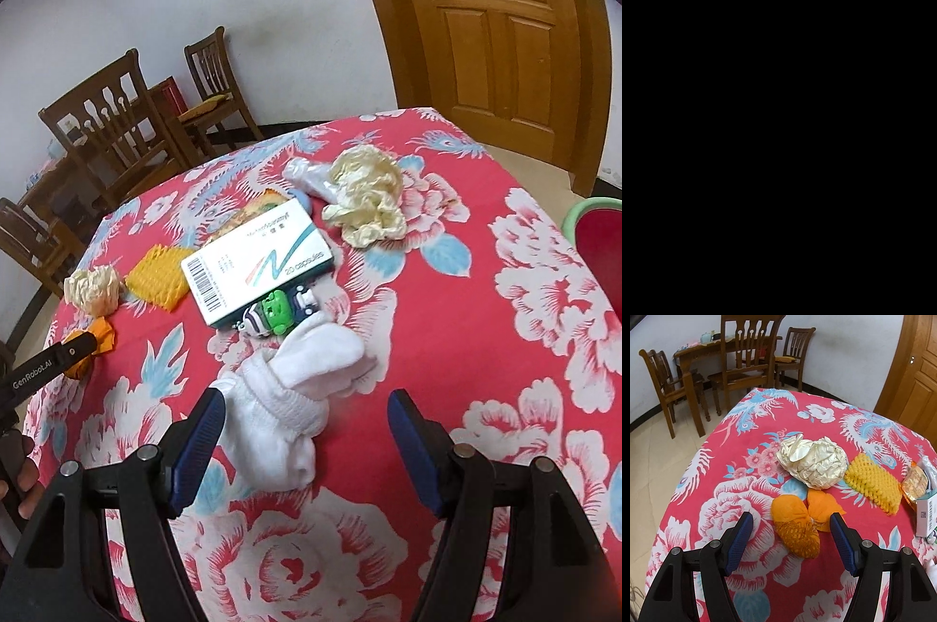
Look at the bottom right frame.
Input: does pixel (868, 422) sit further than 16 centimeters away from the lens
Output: yes
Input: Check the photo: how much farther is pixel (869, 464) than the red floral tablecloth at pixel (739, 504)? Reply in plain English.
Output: Something like 2.7 centimeters.
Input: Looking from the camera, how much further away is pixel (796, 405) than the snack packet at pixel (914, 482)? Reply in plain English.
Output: 13.3 centimeters.
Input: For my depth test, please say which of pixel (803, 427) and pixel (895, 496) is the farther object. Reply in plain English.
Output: Pixel (803, 427).
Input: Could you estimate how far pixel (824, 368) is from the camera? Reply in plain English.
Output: Depth: 133.2 centimeters.
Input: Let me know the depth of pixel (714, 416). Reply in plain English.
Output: The depth is 126.5 centimeters.
